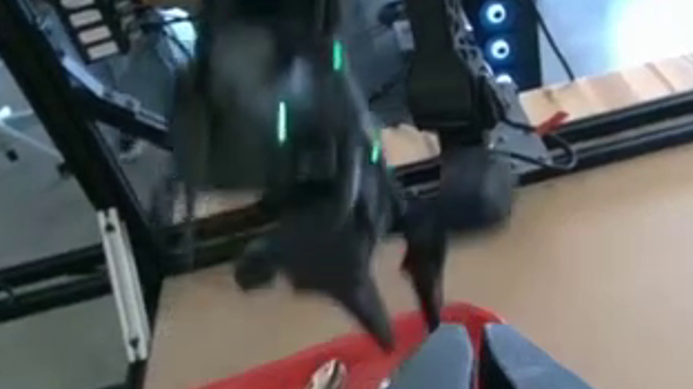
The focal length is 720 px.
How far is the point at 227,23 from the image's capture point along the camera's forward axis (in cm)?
37.3

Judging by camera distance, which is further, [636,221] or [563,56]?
[563,56]

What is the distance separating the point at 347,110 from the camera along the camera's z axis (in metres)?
0.41

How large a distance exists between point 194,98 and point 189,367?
44.4 cm

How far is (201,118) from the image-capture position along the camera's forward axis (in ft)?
1.15

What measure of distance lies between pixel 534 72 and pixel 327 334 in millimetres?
2140

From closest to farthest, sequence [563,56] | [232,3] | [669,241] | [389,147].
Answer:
[232,3], [669,241], [389,147], [563,56]

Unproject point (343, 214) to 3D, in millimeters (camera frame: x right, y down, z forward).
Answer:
(-1, 11, 392)

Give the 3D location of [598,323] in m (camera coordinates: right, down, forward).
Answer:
(0.224, 0.114, 0.620)

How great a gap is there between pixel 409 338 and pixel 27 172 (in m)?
3.25

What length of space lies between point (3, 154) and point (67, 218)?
894mm

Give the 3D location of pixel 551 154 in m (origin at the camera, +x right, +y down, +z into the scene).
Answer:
(0.233, -0.045, 0.807)

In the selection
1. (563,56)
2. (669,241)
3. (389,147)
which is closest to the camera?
(669,241)

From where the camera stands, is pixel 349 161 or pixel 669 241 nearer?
pixel 349 161

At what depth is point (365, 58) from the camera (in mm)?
2899

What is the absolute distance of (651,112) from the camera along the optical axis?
0.83 metres

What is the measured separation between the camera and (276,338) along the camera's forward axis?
72.3 cm

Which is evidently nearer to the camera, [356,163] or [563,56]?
[356,163]

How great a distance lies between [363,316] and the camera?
0.47 metres

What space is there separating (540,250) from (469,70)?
7.60 inches

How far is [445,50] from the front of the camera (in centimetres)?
67.1

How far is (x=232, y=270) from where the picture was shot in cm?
83.6

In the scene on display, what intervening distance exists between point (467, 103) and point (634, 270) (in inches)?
8.83
